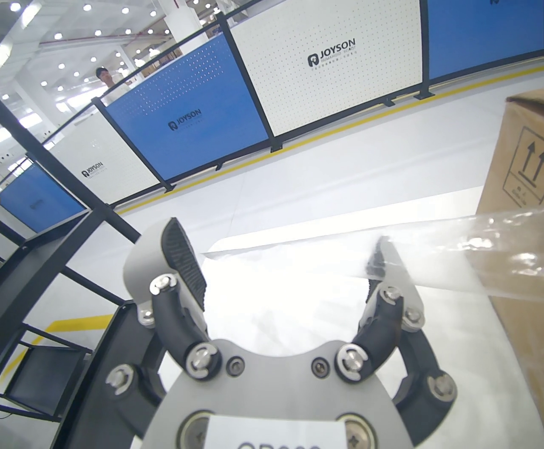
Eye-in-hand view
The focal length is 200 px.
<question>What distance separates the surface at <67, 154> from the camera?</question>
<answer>About 2.13 m</answer>
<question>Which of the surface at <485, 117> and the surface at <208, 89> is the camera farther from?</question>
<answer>The surface at <208, 89></answer>
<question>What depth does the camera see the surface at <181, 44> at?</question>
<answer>About 1.60 m</answer>
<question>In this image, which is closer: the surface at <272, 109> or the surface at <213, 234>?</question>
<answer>The surface at <213, 234></answer>
